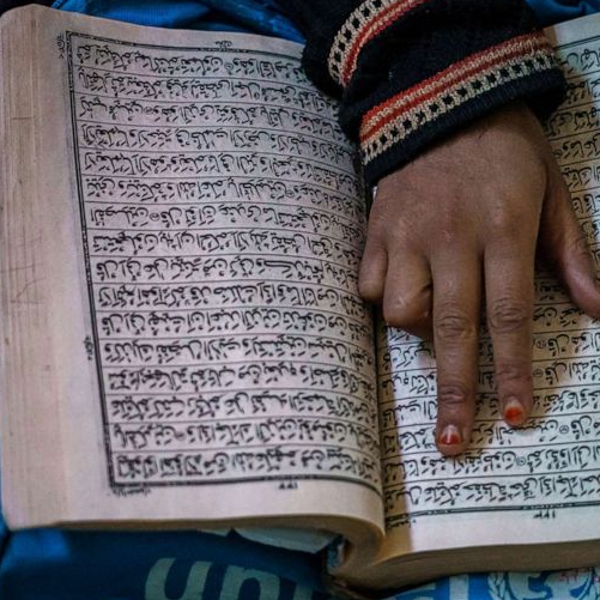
From the viewpoint of this shot, is the open book at pixel <290, 356> under 85 cm away?
Answer:
yes
Tell me how far into the scene the knitted sleeve cuff at pixel <459, 101> sits, measured from the camera. Answer in cm. Tell me briefly.
Answer:
Roughly 66.2 cm from the viewpoint.
the depth at pixel <347, 274>? Answer in cm. Answer in a sentence.
Answer:
It's about 66.8 cm away.
What's the distance between pixel <407, 547> and the open book at pixel <290, 356>? Answer in cm. Answer in a sentence.
Answer:
The distance is about 9.0 cm.
Can you tell how far pixel <495, 126> is from the camera? Answer in cm. Tell me briefly.
Answer:
About 67.1 cm from the camera.
What's the camera depth reading for pixel <317, 185>? Answer in cm. Tell me briefly.
Answer:
Estimated at 67.9 cm.
What's the distance between the knitted sleeve cuff at pixel <459, 101> and pixel <495, 126>? Answer in cm. Answer in a sentence.
Answer:
I get 2.0 cm.
